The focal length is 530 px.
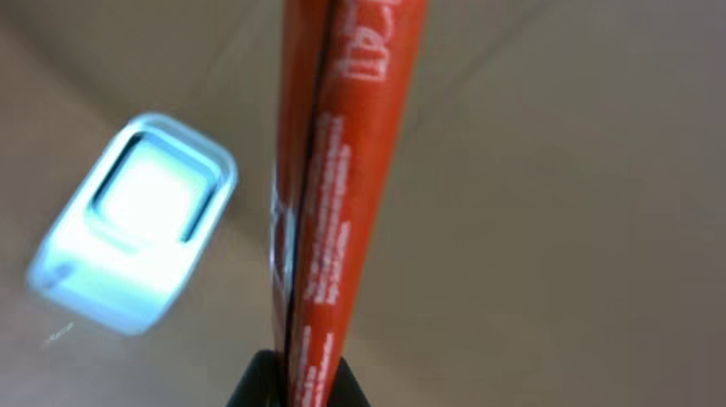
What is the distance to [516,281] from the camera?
16.97 inches

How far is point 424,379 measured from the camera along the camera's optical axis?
0.516m

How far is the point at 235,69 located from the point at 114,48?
0.124m

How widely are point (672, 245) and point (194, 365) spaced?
0.340 meters

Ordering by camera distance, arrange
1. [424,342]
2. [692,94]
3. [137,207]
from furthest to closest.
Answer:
[424,342] > [137,207] > [692,94]

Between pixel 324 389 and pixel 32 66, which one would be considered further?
pixel 32 66

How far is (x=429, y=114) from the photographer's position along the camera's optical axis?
1.229 feet

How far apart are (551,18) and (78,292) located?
349 mm

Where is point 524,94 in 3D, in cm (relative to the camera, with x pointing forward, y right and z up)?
(34.6, 10.1, 6.9)

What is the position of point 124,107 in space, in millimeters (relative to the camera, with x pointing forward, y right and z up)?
(469, -221, 89)

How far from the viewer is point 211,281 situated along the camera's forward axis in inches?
17.10

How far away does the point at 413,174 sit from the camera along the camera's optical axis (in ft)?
1.336

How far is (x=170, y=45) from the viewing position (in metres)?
0.416

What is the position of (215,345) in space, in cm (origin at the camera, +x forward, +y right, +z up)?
(40.7, -11.4, -11.0)

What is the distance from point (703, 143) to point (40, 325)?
0.429 m

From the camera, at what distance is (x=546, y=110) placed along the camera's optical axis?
348mm

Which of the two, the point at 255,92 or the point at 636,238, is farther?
the point at 255,92

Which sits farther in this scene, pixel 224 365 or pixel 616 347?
pixel 616 347

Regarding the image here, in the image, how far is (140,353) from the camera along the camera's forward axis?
14.48 inches

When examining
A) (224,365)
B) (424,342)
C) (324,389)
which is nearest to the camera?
(324,389)

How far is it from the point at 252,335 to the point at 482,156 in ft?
0.749

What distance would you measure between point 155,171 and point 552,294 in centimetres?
31.0

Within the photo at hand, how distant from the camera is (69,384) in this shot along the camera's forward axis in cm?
33.0
